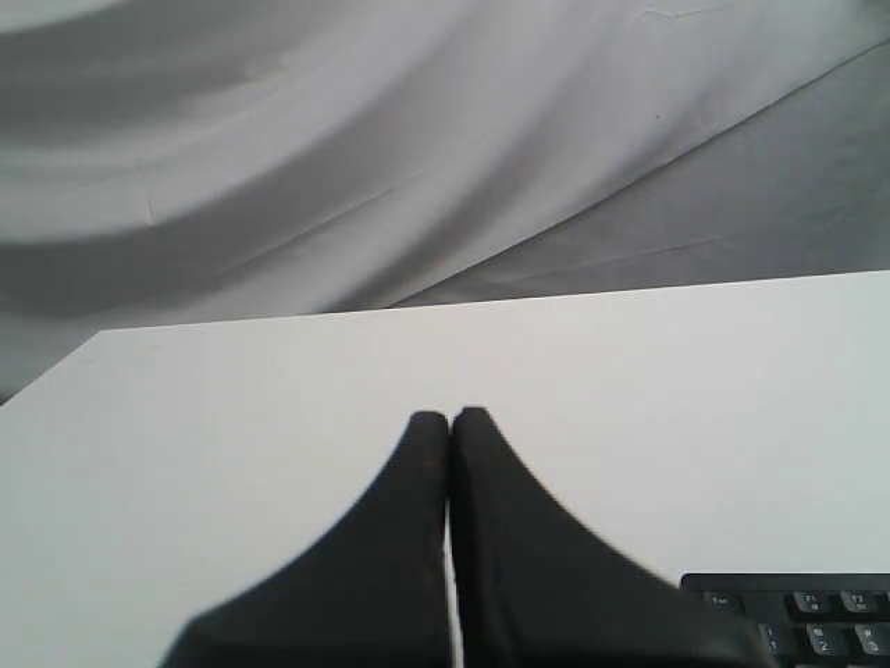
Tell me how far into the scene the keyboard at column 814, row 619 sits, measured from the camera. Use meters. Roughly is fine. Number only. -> 0.28
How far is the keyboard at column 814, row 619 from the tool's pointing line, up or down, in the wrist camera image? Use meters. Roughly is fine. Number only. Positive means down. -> 0.15
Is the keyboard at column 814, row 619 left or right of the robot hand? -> right
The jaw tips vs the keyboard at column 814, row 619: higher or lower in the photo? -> higher
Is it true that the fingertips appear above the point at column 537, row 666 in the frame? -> yes
